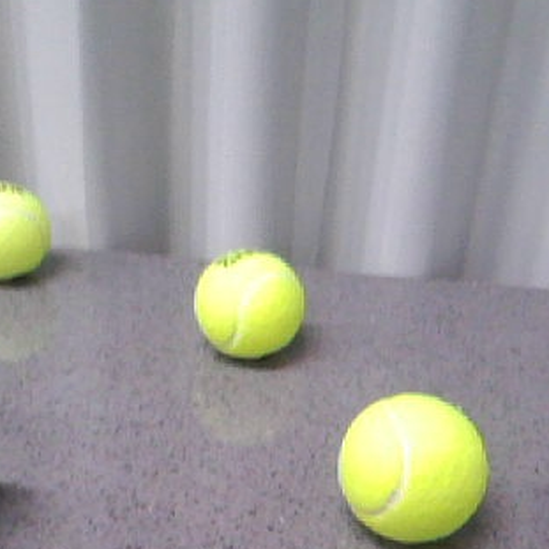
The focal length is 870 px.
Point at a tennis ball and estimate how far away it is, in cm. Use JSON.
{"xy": [413, 468], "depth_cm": 36.7}
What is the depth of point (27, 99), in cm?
65.4
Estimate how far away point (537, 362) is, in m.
0.564
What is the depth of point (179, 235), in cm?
71.0
